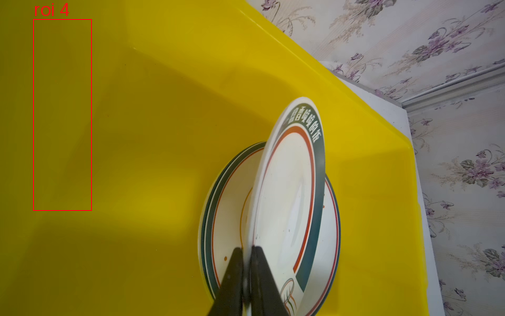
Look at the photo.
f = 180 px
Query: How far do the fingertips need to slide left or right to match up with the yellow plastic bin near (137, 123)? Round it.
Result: left by 0.10 metres
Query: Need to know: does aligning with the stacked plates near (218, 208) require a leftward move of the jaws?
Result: yes
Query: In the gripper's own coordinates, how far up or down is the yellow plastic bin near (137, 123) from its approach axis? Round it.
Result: up by 0.04 metres
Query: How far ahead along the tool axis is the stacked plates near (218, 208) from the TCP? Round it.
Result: 0.06 metres
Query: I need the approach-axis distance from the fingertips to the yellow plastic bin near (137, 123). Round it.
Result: 0.10 metres
